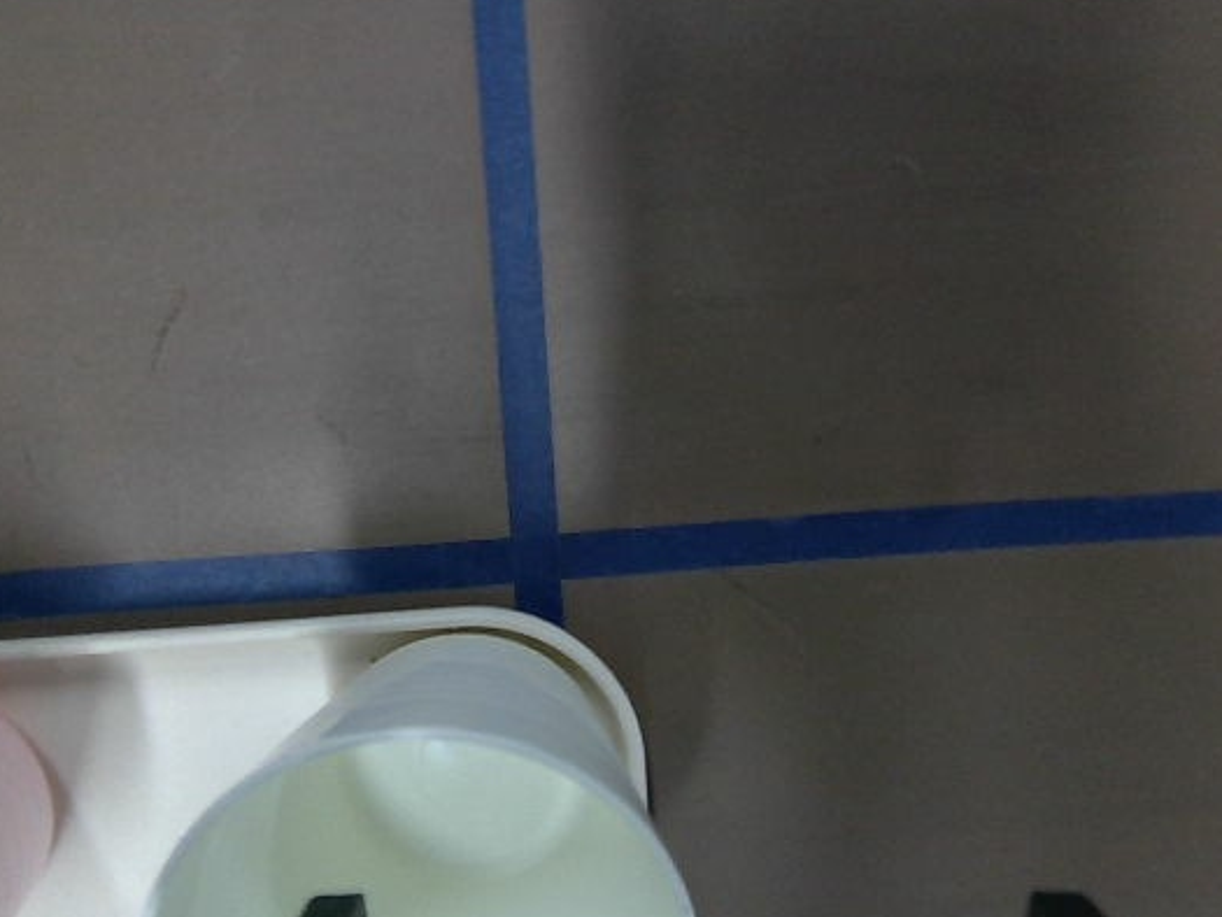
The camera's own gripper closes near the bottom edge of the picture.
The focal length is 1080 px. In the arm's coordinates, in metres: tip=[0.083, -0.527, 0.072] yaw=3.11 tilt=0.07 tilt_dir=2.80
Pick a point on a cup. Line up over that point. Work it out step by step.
Cup: at (459, 790)
Going straight down, the gripper lands at: (706, 915)
Gap right in the image ≈ -0.043 m
Gap up in the image ≈ -0.008 m, ignoring height (the point only appears above the landing spot because of the viewpoint)
Image right, in the arm's axes = (cos(yaw), sin(yaw)) = (cos(3.11), sin(3.11)) = (-1.000, 0.032)
Image up, in the arm's axes = (-sin(yaw), cos(yaw)) = (-0.032, -1.000)
Move = gap right · image right + gap up · image up = -0.043 · (-1.000, 0.032) + (-0.008) · (-0.032, -1.000) = (0.043, 0.007) m
Target = tip + move = (0.083, -0.527) + (0.043, 0.007) = (0.126, -0.520) m
Length of the move = √(0.043² + 0.007²) = 0.044 m
Lined up before moving (within 0.02 m)? 0.044 ≥ 0.02, so no
